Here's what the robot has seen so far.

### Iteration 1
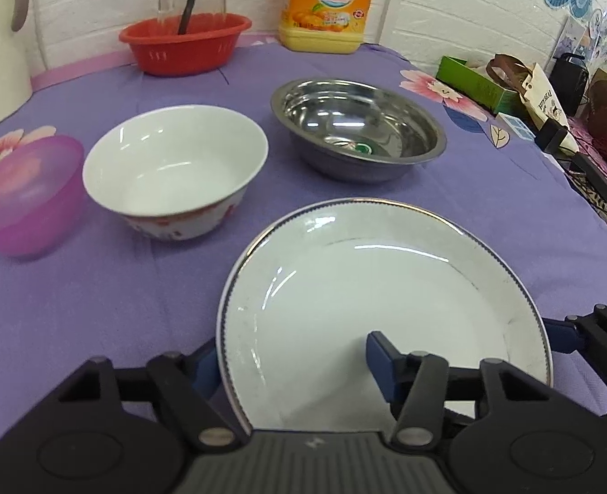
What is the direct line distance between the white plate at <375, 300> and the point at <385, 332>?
1.9 centimeters.

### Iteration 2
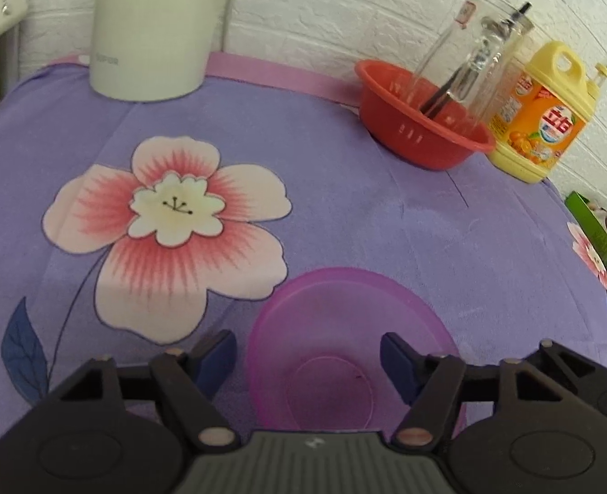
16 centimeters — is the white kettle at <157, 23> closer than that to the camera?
No.
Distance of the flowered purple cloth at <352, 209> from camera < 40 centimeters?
Yes.
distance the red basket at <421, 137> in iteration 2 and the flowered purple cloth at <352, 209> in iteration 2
12.3 centimeters.

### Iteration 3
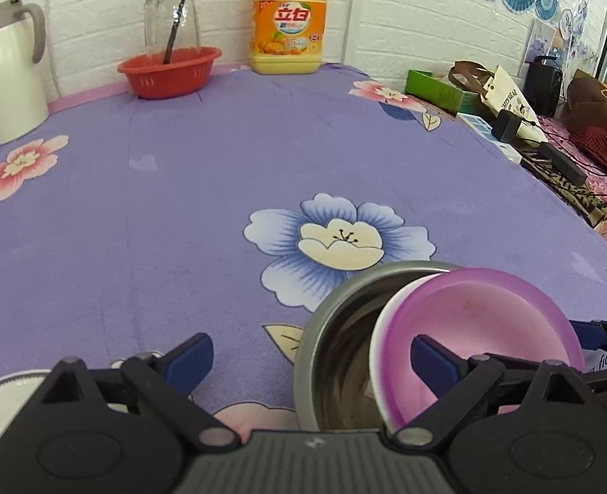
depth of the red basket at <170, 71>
43.8 centimeters.
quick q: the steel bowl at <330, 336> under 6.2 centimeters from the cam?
No.
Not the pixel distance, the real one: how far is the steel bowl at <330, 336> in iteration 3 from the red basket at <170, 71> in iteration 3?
47.5 centimeters.
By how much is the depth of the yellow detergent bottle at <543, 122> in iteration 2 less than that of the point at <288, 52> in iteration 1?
9.0 centimeters.
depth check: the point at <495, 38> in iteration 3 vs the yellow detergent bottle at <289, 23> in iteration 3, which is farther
The point at <495, 38> in iteration 3.
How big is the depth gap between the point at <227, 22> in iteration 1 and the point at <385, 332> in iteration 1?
24.0 centimeters.
